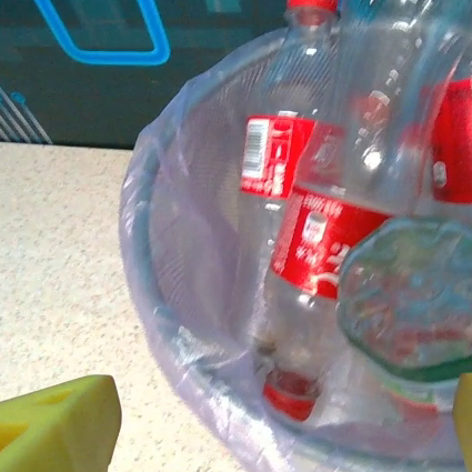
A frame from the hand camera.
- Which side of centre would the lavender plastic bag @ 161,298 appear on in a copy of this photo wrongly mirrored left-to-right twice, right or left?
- left
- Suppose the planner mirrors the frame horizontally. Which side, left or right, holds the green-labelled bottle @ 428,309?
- left
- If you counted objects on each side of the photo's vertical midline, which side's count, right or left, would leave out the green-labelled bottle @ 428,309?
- left
